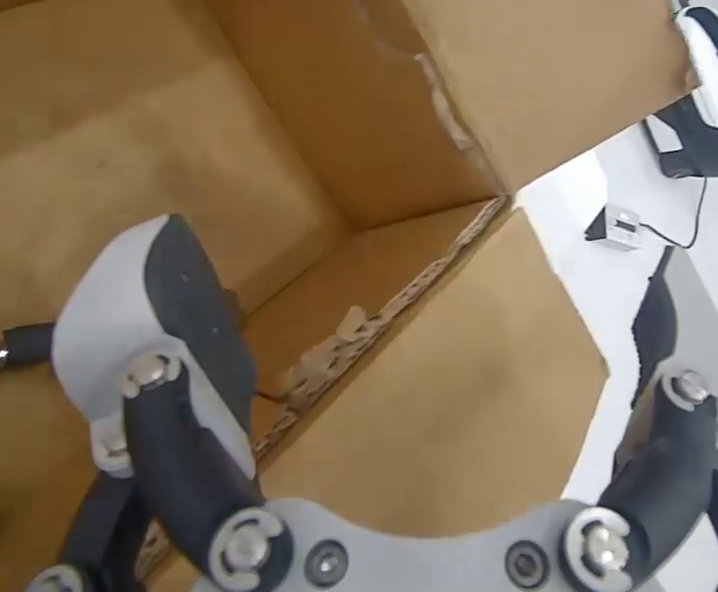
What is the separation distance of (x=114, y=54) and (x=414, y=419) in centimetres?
27.2

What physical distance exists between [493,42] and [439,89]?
0.116 feet

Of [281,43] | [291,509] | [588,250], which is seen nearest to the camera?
[291,509]

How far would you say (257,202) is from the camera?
330 millimetres

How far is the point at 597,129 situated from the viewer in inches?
9.11

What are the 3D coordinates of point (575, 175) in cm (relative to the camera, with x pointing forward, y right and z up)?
(55.2, 27.0, 14.8)

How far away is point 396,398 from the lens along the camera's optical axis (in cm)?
19.8

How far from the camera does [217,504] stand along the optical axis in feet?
0.246

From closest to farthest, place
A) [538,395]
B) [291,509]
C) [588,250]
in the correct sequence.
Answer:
1. [291,509]
2. [538,395]
3. [588,250]

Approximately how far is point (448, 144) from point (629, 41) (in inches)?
4.36

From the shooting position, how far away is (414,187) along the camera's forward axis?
0.943ft

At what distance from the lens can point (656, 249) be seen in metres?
1.807

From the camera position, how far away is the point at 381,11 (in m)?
0.220

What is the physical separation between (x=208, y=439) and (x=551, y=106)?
225 millimetres

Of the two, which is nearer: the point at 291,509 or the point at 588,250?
the point at 291,509

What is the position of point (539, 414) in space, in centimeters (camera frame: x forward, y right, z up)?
(23.9, 9.1, -6.0)

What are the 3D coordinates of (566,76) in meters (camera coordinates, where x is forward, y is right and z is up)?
(0.222, 0.107, 0.113)

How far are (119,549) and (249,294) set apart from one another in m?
0.244

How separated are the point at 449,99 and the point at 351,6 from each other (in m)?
0.072

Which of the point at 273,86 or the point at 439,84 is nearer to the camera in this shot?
the point at 439,84

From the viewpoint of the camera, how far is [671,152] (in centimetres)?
177.4

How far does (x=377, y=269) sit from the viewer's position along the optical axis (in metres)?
0.267

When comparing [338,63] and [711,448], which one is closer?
[711,448]
